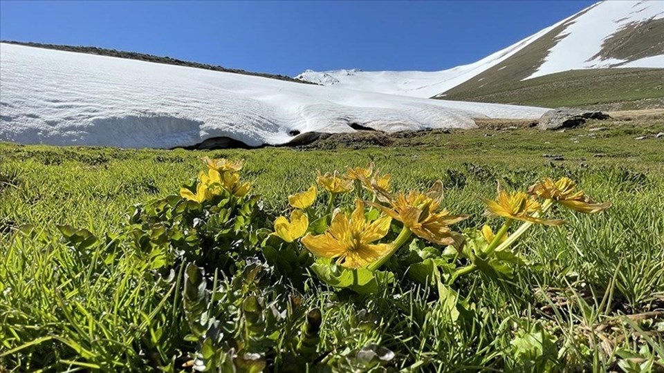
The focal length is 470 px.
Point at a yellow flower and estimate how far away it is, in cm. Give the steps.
Pixel: (422, 214)
Endpoints: (380, 192), (457, 234)
Apparent size = √((457 - 380)² + (234 - 192)²) = 88 px
Real size ≈ 4.5 cm
Depth = focal length × real size / apparent size = 470 × 4.5 / 88 = 24.0 cm
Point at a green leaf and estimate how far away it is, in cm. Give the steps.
Pixel: (350, 277)
Endpoints: (311, 269), (393, 280)
Apparent size = √((393 - 311)² + (280 - 269)²) = 83 px
Real size ≈ 4.4 cm
Depth = focal length × real size / apparent size = 470 × 4.4 / 83 = 24.9 cm
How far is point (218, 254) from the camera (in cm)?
28.1
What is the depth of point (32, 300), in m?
0.247
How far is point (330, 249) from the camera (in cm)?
23.9
